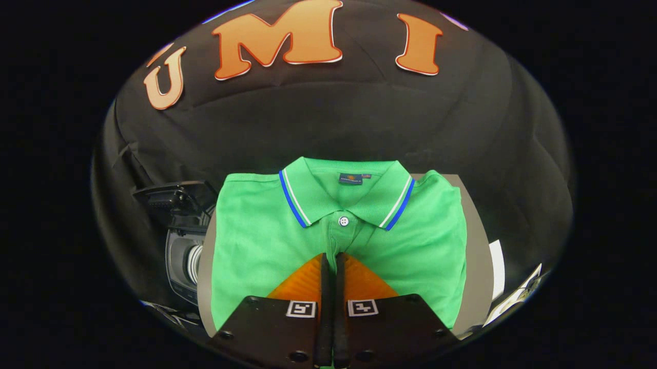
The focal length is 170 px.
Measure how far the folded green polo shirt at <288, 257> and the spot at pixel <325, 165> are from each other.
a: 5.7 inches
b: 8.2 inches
a
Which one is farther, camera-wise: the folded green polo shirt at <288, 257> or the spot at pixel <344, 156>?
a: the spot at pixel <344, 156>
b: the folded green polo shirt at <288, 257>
a
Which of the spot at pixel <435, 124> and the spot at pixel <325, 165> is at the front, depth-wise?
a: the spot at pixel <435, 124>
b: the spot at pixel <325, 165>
b
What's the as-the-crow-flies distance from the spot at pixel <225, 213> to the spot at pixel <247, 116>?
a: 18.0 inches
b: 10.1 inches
a
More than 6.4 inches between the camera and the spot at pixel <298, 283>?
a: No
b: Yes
a
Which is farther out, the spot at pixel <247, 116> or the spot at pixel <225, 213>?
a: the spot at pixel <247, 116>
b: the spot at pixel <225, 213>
a
